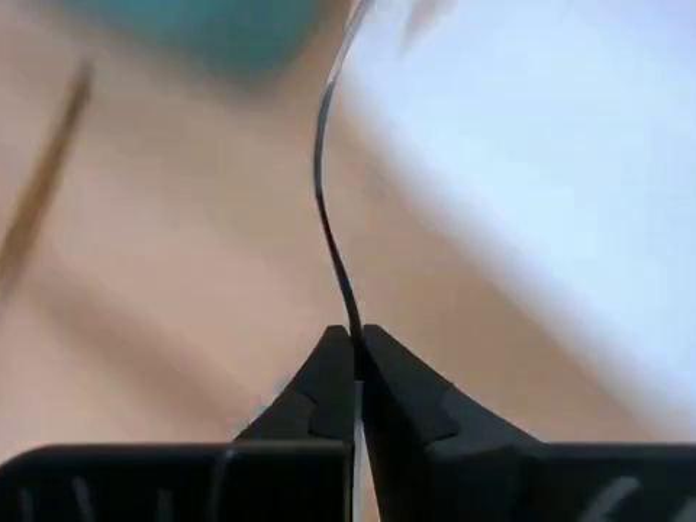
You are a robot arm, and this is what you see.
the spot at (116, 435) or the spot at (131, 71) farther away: the spot at (131, 71)
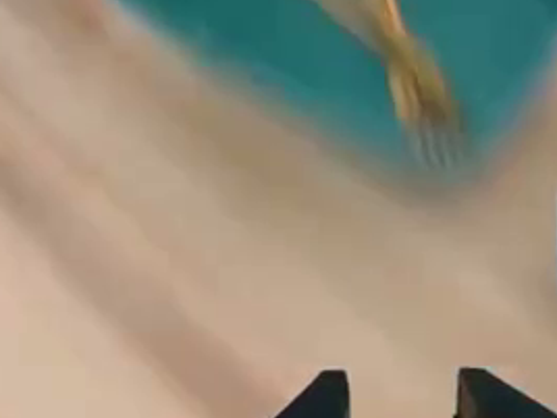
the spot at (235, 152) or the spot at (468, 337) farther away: the spot at (235, 152)
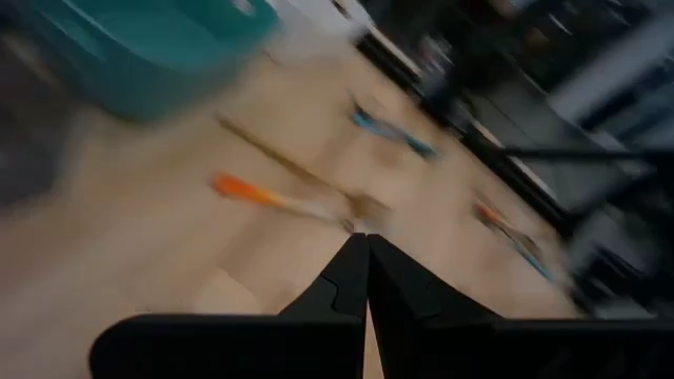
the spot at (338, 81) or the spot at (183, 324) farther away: the spot at (338, 81)
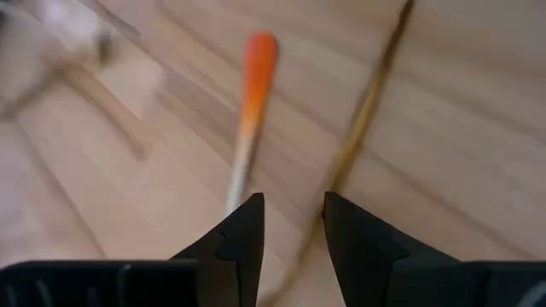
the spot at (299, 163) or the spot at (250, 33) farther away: the spot at (250, 33)
